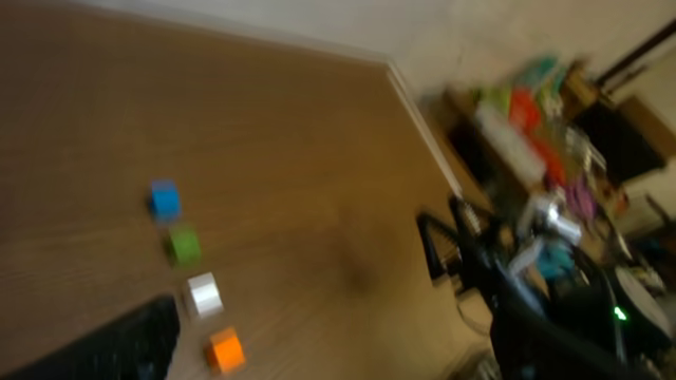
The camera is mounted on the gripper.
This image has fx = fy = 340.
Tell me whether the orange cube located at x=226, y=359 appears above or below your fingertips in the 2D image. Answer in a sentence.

The orange cube located at x=226, y=359 appears below the fingertips in the 2D image.

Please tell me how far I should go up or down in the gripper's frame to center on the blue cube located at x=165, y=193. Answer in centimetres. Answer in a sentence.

The up/down move of the end effector in its own frame that lines it up with the blue cube located at x=165, y=193 is 11.9 cm down.

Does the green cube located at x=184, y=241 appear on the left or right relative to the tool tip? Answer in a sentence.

From the hand's current position, the green cube located at x=184, y=241 is to the left.

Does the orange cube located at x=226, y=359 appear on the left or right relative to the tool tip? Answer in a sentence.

From the hand's current position, the orange cube located at x=226, y=359 is to the left.

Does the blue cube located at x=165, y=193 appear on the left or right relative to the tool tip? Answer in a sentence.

From the hand's current position, the blue cube located at x=165, y=193 is to the left.

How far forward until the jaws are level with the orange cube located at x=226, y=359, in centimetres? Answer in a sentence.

Along where the gripper points, the separation between its tips and the orange cube located at x=226, y=359 is 15.6 cm.

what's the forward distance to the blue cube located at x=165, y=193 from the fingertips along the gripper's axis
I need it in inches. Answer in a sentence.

In the pointing direction, the distance still to close between the jaws and the blue cube located at x=165, y=193 is 11.5 in.

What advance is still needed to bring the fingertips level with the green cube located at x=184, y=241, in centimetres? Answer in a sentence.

The forward offset of the green cube located at x=184, y=241 from the gripper's fingertips along the gripper's axis is 25.6 cm.

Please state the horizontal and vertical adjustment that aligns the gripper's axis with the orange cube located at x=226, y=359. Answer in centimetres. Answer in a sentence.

The in-plane displacement from the gripper axis to the orange cube located at x=226, y=359 amounts to 11.7 cm to the left and 23.5 cm down.

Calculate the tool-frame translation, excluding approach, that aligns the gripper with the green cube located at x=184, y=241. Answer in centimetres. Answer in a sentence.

Aligning the claw with the green cube located at x=184, y=241 in the gripper frame takes 19.2 cm to the left and 16.3 cm down.

